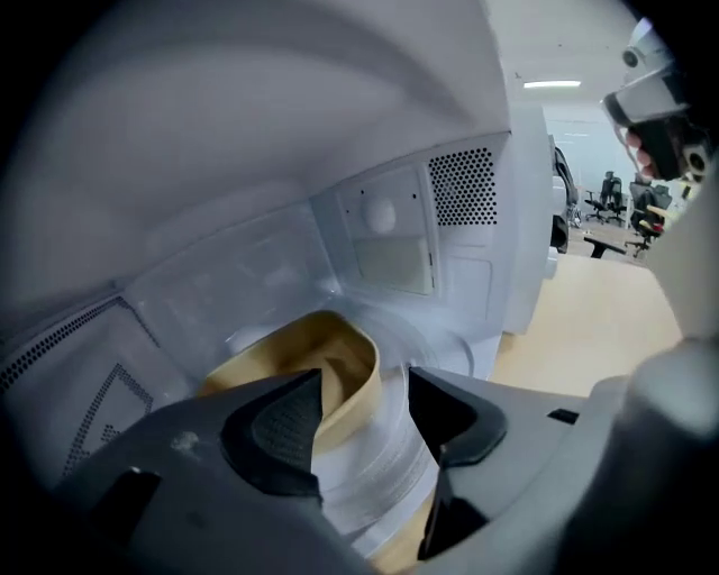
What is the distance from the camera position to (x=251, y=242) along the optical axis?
42.9cm

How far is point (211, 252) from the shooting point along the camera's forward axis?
35.9 cm

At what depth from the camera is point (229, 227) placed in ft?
1.261
